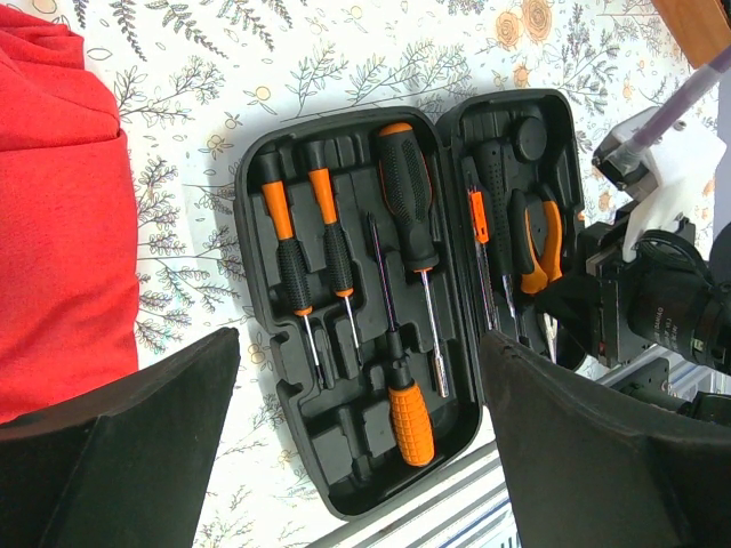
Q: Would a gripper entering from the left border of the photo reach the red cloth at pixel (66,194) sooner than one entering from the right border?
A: yes
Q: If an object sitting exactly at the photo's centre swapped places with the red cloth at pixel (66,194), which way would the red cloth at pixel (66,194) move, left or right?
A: right
